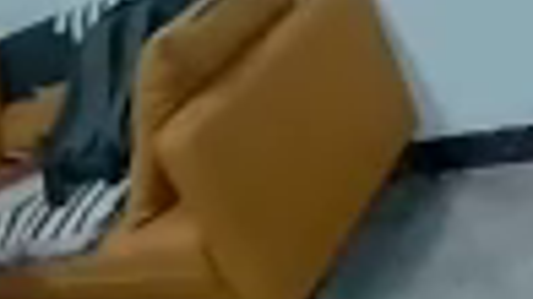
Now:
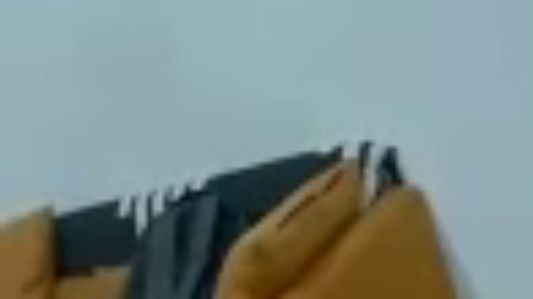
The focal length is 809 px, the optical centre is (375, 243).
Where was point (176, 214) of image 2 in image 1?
[110, 25]
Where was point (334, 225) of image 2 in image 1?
[261, 18]
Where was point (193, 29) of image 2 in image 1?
out of view
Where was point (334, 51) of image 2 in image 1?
out of view
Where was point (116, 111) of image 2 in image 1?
out of view
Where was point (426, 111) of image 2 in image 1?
out of view
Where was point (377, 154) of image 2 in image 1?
out of view
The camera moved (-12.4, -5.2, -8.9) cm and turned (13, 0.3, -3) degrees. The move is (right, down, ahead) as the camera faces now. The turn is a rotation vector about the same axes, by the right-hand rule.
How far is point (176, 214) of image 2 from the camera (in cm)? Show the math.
Same point in image 1: (110, 25)
Lens distortion: too large to triangulate
Depth by eye ≈ 200.8 cm
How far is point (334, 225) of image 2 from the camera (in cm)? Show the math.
Same point in image 1: (261, 18)
Lens distortion: small
With the camera's turn undone = (261, 18) rotated by (-13, -0.3, 3) degrees = (268, 201)
Parallax in x = 268 - 334 = -66 px
Pixels from centre = 268 - 375 = -107 px
Depth = (focal length · move right - pixels from centre · move ahead) / parallax = (809 · (-12.4) - (-107) · (-8.9)) / (-66) = (-10031.6 - 952.3) / (-66) = -10983.9 / (-66) = 166.4 cm
